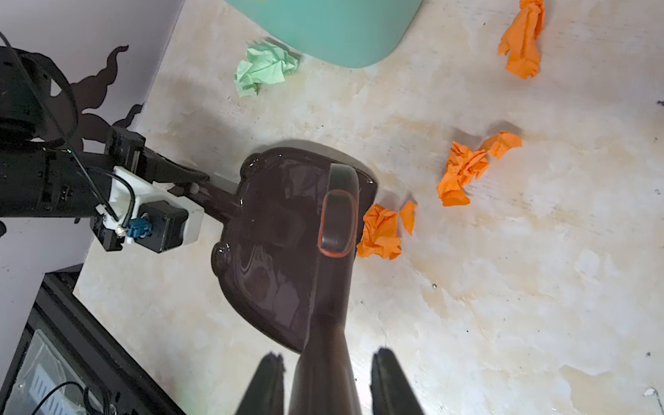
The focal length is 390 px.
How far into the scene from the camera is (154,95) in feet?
1.67

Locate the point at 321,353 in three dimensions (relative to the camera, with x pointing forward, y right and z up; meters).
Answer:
(0.094, -0.003, -0.030)

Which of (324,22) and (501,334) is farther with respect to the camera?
(501,334)

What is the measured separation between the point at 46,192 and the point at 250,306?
0.20m

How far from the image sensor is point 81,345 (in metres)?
0.52

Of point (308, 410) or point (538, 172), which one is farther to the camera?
point (538, 172)

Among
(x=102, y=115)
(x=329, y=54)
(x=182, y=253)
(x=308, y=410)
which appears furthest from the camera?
(x=102, y=115)

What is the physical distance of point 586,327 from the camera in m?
0.28

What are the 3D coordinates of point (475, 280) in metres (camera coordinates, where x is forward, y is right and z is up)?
(0.318, 0.113, -0.051)

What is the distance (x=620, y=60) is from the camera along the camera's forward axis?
28.1 centimetres

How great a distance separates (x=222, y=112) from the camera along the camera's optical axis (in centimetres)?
45.2

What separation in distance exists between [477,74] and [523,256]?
0.14 meters

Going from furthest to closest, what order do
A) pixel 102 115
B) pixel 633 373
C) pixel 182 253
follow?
1. pixel 102 115
2. pixel 182 253
3. pixel 633 373

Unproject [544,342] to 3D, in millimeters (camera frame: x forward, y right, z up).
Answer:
(294, 152, -88)

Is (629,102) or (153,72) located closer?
(629,102)

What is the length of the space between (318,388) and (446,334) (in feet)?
0.87

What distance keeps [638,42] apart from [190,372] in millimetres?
498

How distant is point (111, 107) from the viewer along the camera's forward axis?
21.87 inches

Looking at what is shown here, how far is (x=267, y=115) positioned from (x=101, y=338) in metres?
0.34

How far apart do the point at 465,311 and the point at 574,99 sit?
17.6cm

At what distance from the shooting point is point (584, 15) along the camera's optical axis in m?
0.29

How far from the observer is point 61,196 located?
12.81 inches

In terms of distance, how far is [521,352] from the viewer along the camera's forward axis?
0.986 feet
